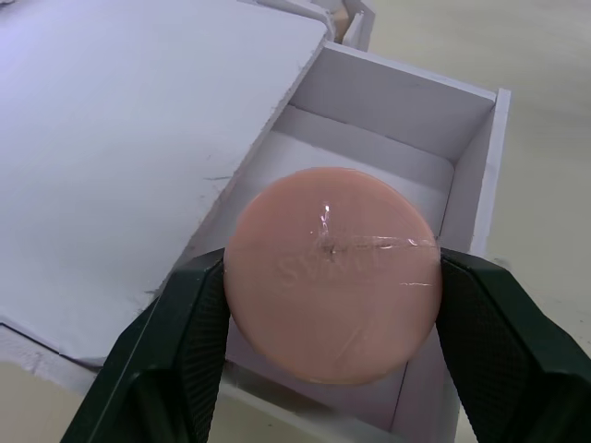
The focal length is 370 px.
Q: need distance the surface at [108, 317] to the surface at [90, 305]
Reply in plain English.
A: A straight line from the surface at [108, 317] to the surface at [90, 305] would be 0.6 centimetres long.
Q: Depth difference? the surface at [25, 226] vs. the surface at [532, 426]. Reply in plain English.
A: With the surface at [532, 426] set to zero depth, the surface at [25, 226] sits at 4.5 centimetres.
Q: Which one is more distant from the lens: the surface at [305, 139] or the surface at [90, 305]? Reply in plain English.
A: Of the pair the surface at [305, 139] and the surface at [90, 305], the one farther out is the surface at [305, 139].
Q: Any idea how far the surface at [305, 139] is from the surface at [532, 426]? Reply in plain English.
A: The distance of the surface at [305, 139] from the surface at [532, 426] is about 15.1 centimetres.
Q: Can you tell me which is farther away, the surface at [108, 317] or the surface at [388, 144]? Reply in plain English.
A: Measured from the camera, the farther of the surface at [108, 317] and the surface at [388, 144] is the surface at [388, 144].
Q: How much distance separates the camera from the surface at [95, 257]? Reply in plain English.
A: The camera depth at the surface at [95, 257] is 9.9 centimetres.
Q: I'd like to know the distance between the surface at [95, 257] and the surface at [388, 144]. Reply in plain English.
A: The surface at [388, 144] lies at a distance from the surface at [95, 257] of about 14.4 centimetres.
